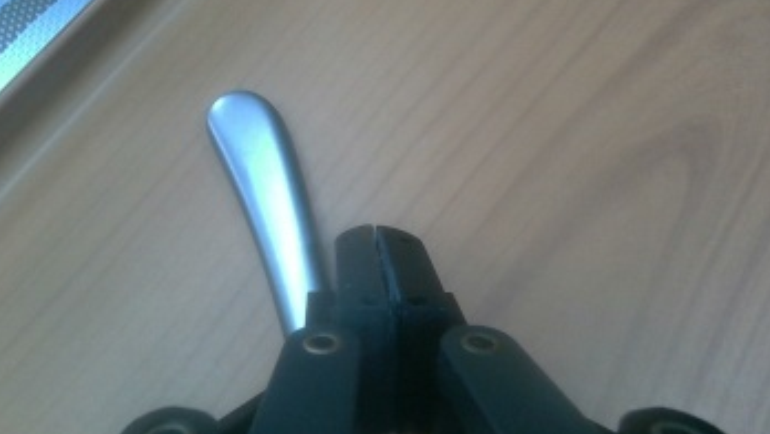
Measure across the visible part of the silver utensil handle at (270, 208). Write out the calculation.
Physical size ≈ 1.5 cm
Opposite edges: (248, 217), (306, 195)
Size in the image = √((306 − 248)² + (217 − 195)²) = 62 px
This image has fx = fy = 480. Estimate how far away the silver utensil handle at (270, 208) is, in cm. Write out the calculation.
Depth = focal length × physical size ÷ size in the image = 480 × 1.5 ÷ 62 = 11.6 cm
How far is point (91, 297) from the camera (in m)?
0.113
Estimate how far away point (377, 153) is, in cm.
12.1
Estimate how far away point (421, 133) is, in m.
0.122
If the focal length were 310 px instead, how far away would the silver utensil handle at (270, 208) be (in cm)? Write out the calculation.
Depth = focal length × physical size ÷ size in the image = 310 × 1.5 ÷ 62 = 7.5 cm
